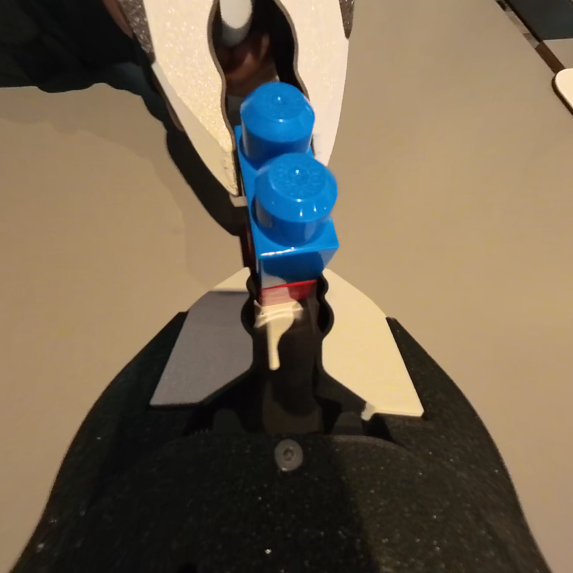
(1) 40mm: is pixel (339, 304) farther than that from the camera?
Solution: yes
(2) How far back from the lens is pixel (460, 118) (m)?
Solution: 0.228m
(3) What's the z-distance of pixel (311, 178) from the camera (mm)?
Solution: 73mm
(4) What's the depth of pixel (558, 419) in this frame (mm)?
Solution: 150mm
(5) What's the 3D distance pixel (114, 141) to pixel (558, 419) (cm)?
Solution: 36.3cm
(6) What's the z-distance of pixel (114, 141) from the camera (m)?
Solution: 0.187m
